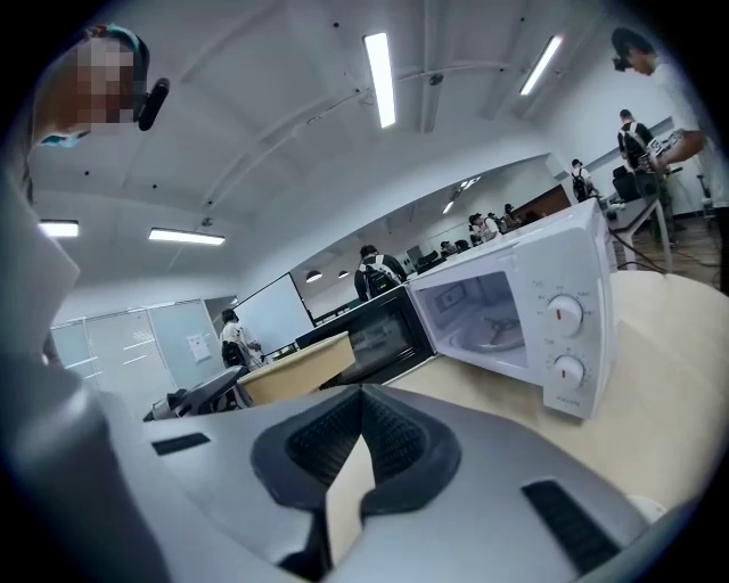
Prompt: Of the point at (318, 245) and the container at pixel (299, 367), which has the smaller depth?
Response: The container at pixel (299, 367)

Prompt: Give the 3D distance separating the container at pixel (299, 367) and the point at (291, 150).
Response: 338 cm

Prompt: Checking: how far is the point at (388, 232) from my camera right now?
Response: 389 cm

Prompt: how about the point at (481, 376), is it farther than 60 cm from the camera
Response: No

Prompt: Not the pixel distance, the real one: how far is the point at (403, 294) from the point at (318, 245)?
Response: 298 cm

Prompt: Tell me if the point at (303, 256) is beyond 100 cm from the camera.
Response: Yes

Prompt: Report the depth difference of the point at (324, 271) with respect to the point at (291, 150).
Response: 211 cm

